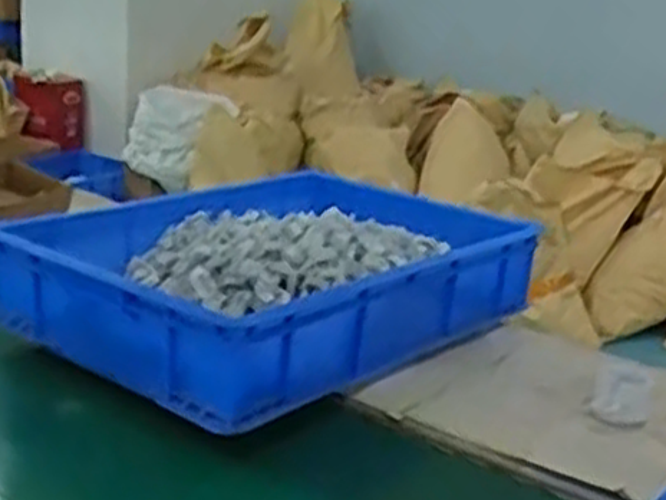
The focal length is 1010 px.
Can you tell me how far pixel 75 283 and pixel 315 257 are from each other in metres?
0.274

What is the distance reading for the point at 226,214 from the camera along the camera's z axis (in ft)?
4.492

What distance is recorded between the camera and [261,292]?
3.702 feet

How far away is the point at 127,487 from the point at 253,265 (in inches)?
11.30

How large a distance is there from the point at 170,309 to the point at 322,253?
247mm

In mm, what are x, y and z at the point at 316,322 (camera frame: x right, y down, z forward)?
(-16, 72, 1002)

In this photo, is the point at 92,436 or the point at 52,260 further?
the point at 92,436

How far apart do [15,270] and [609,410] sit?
2.115 ft

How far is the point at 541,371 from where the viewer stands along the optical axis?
1189 mm

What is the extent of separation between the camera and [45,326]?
1097 millimetres

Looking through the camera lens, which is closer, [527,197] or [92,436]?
[92,436]

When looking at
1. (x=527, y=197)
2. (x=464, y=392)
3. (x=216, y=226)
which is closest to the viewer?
(x=464, y=392)

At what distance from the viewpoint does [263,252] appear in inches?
46.22

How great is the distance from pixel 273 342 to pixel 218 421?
3.65 inches

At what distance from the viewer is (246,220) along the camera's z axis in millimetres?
1417

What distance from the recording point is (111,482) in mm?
1137

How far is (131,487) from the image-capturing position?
1131 millimetres

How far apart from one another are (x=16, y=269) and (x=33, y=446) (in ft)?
0.754

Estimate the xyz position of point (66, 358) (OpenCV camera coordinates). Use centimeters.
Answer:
(-29.4, 12.0, 111.0)

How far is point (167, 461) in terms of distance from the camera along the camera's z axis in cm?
111.5

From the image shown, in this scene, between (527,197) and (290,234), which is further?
(527,197)

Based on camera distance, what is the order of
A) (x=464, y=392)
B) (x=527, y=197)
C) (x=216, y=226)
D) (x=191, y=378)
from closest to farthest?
(x=191, y=378) < (x=464, y=392) < (x=216, y=226) < (x=527, y=197)

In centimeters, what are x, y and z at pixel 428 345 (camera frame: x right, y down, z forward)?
(11.3, 11.3, 120.0)
